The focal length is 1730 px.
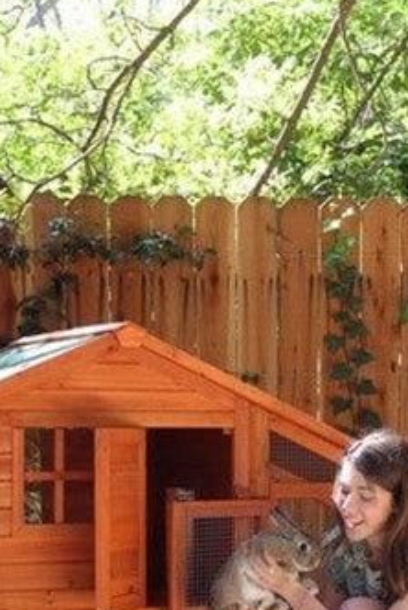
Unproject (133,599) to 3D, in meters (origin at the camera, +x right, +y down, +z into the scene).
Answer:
(-0.22, 0.90, 5.26)

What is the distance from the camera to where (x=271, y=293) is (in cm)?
714

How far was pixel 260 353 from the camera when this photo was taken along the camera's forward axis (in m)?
7.10

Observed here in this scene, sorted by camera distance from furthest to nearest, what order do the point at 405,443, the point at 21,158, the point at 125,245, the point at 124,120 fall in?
the point at 124,120 > the point at 21,158 > the point at 125,245 > the point at 405,443

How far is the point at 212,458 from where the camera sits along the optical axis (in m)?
5.64

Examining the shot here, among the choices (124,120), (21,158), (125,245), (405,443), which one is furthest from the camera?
(124,120)

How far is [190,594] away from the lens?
526 centimetres

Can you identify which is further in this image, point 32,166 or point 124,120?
point 124,120

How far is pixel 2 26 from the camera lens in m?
9.00

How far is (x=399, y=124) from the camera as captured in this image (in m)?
12.7

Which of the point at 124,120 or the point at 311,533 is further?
the point at 124,120

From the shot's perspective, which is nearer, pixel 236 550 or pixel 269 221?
pixel 236 550

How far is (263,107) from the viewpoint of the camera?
38.4ft

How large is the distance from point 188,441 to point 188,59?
847cm

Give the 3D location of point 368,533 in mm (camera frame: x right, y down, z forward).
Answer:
(489, 679, 5125)

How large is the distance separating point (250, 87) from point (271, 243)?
199 inches

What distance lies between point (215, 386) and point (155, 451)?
23.8 inches

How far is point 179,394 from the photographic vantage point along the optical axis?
5.34m

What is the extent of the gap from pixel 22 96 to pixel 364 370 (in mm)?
4004

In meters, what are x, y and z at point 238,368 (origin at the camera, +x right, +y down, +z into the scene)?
(0.14, 0.26, 7.06)

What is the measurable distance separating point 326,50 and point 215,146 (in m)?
4.71

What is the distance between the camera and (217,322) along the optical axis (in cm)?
705

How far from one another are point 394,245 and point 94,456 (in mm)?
2583
